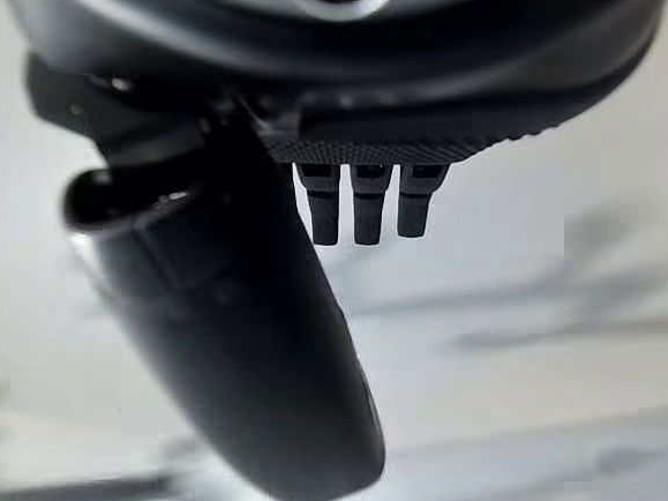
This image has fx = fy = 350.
### depth of the spot at x=557, y=87
Answer in centimeters. Digits only.
5.8

### Tell me which of the spot at x=271, y=146 and the spot at x=200, y=10 is more distant from the lens.
spot at x=271, y=146

### Estimate how far from the lens the spot at x=233, y=304 is. Answer in centimeters. Digits only.
6.0

### Is distance camera to the spot at x=403, y=121 smaller than 9.3 cm?
yes

